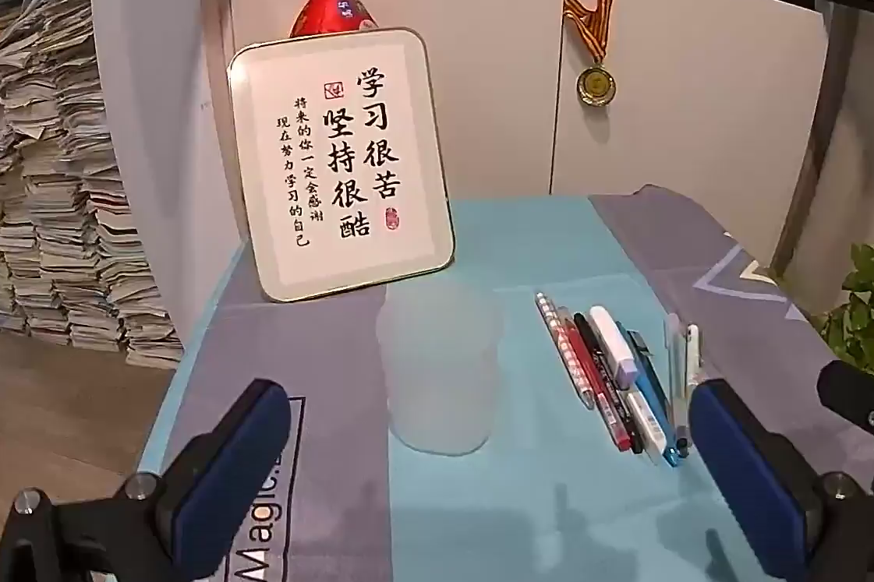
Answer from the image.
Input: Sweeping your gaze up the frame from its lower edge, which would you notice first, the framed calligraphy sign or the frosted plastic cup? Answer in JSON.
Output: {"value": "the frosted plastic cup"}
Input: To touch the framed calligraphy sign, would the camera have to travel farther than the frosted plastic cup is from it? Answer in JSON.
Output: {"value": "yes"}
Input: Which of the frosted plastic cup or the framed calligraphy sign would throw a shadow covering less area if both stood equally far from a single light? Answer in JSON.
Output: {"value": "the frosted plastic cup"}
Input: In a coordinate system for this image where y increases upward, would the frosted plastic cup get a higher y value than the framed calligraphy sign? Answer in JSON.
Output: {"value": "no"}
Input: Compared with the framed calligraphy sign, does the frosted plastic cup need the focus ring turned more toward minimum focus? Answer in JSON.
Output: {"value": "yes"}
